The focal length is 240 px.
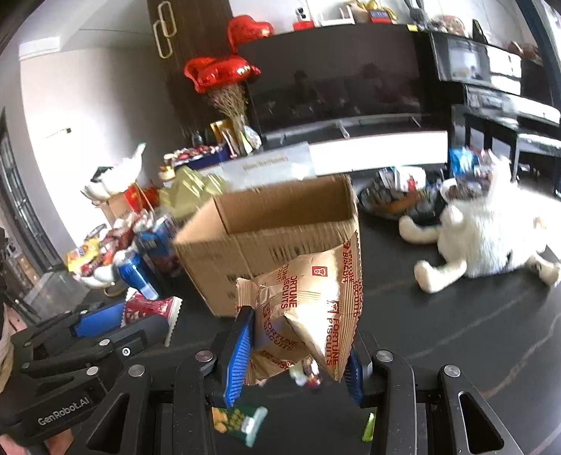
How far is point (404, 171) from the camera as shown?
43.1 cm

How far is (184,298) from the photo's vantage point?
16.63 inches

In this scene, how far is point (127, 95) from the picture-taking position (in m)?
2.210

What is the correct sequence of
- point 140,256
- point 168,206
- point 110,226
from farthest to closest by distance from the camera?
point 110,226 > point 168,206 > point 140,256

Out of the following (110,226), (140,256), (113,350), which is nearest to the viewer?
(113,350)

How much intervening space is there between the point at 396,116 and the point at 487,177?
1.263 meters

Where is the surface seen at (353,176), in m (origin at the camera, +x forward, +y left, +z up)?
(1.380, -0.442, 0.323)

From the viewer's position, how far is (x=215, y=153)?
1.419 m

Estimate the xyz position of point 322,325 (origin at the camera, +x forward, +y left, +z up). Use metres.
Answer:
(0.084, -0.016, -0.038)

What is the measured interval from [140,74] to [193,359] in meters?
3.763

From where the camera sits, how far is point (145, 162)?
8.612 feet

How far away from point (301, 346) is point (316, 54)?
1.649m

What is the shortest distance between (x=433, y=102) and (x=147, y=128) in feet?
10.593

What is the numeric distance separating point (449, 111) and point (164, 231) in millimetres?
1600

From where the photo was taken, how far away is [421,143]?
118.1 cm

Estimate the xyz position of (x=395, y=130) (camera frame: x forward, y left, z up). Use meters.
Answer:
(1.245, -0.693, 0.619)

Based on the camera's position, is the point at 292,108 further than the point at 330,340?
Yes

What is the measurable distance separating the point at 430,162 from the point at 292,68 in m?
1.075

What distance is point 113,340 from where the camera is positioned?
0.304ft

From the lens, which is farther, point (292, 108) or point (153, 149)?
point (153, 149)

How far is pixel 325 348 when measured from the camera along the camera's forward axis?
0.079 metres

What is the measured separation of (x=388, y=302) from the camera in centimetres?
30.2

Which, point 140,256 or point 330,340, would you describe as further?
point 140,256
